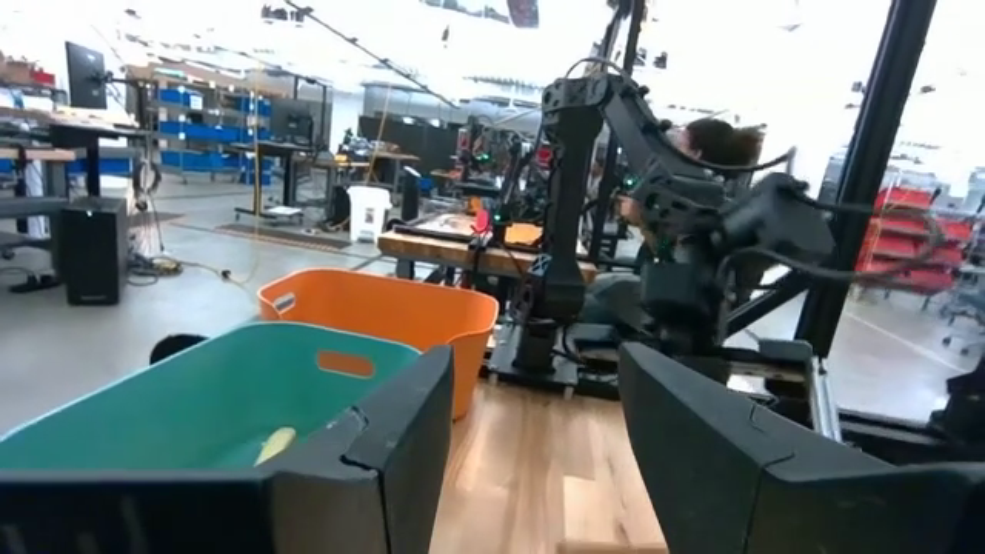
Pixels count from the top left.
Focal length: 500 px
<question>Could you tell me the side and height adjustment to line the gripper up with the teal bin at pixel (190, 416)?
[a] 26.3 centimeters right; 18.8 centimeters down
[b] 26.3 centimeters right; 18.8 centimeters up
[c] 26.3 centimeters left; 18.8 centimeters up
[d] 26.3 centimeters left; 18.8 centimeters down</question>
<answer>d</answer>
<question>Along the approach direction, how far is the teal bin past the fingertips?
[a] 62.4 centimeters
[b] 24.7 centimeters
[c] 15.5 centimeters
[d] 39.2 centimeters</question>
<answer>b</answer>
